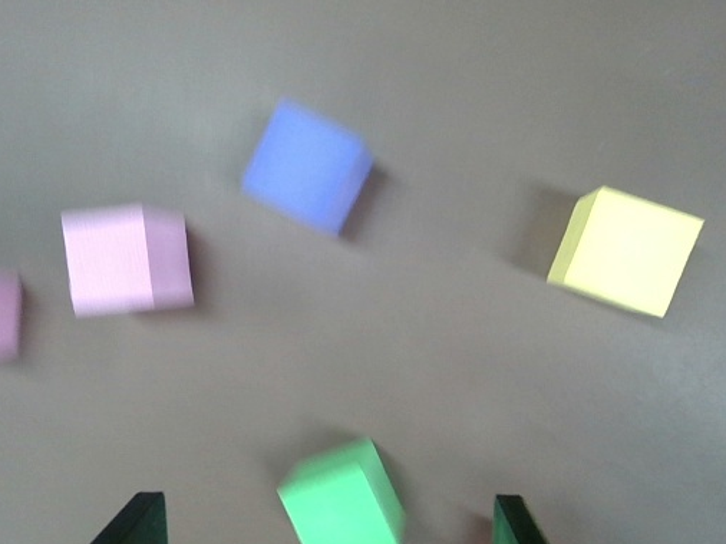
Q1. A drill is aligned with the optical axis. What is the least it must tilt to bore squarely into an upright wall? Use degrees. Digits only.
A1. 82

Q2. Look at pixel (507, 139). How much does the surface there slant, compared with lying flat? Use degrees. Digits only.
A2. 0

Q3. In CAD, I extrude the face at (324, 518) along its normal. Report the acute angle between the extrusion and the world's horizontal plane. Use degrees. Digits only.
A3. 89

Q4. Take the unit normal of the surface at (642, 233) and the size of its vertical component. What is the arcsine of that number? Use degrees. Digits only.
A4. 89

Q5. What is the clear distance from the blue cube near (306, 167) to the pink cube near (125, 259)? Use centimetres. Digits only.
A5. 6.9

